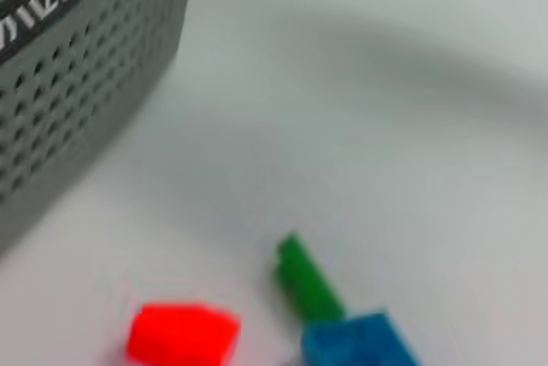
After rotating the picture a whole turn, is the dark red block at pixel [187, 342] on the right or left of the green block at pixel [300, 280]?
left
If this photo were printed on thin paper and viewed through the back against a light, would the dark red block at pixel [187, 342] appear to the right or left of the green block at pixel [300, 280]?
right
